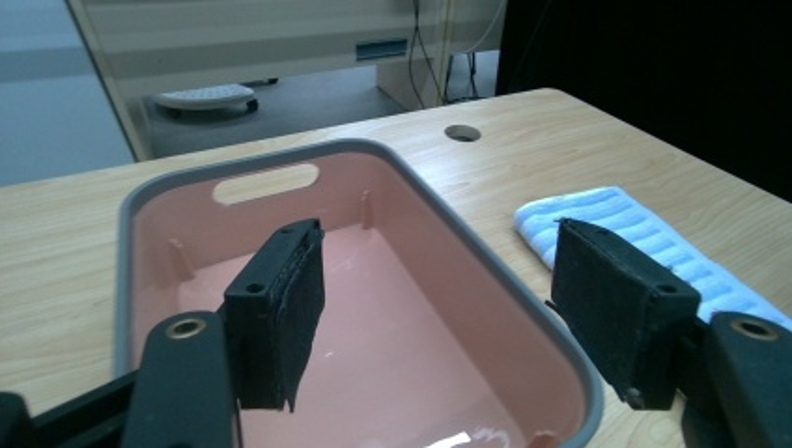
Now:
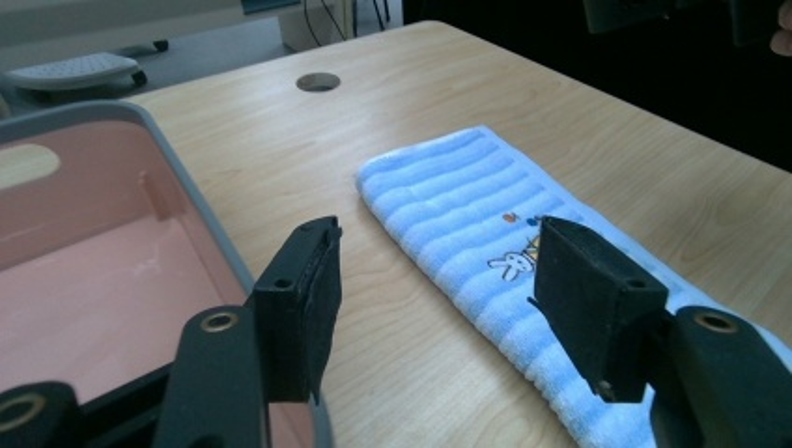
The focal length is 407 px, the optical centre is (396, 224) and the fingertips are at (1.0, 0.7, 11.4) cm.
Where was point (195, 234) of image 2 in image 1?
[401, 243]
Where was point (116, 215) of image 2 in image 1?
[331, 222]
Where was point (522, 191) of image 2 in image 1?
[655, 243]
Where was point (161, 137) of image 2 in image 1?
[410, 169]
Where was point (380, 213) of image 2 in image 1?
[539, 246]
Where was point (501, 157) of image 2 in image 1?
[634, 214]
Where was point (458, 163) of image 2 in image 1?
[598, 214]
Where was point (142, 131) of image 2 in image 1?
[382, 162]
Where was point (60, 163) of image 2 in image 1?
[317, 179]
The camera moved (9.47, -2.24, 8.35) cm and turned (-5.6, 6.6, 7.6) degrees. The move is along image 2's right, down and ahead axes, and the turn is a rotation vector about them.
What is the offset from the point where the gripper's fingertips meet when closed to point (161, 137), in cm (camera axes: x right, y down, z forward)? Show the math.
Match in image 1: (410, 169)
Lens distortion: small
With the camera's turn undone = (410, 169) rotated by (5.6, -6.6, -7.6) degrees = (353, 129)
Shift in x = 353 - 161 = 192 px
Pixels from centre = 353 - 396 = -43 px
Depth = (focal length * move right - pixels from centre * move ahead) / shift = (407 * 9.47 - (-43) * 8.35) / 192 = (3854.29 - (-359.05)) / 192 = 4213.34 / 192 = 21.9 cm
Right of the camera ~ -12.8 cm
Down from the camera ~ -4.7 cm
Offset = (right, down, depth) - fingertips = (-12.8, -4.7, 21.9) - (1.0, 0.7, 11.4) = (-13.8, -5.4, 10.5) cm
Between the fingers? no
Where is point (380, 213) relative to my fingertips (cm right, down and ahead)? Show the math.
Match in image 1: (539, 246)
Lens distortion: small
With the camera's turn undone = (539, 246) rotated by (5.6, -6.6, -7.6) degrees = (487, 191)
Shift in x = 487 - 380 = 107 px
Pixels from centre = 487 - 396 = 91 px
Depth = (focal length * move right - pixels from centre * move ahead) / shift = (407 * 9.47 - 91 * 8.35) / 107 = (3854.29 - 759.85) / 107 = 3094.44 / 107 = 28.9 cm
Right of the camera = (x - centre x) * depth / focal length = (380 - 396) * 28.9 / 407 = -1.1 cm
Down from the camera = (y - centre y) * depth / focal length = (213 - 224) * 28.9 / 407 = -0.8 cm
Offset = (right, down, depth) - fingertips = (-1.1, -0.8, 28.9) - (1.0, 0.7, 11.4) = (-2.1, -1.5, 17.5) cm
Between the fingers? no
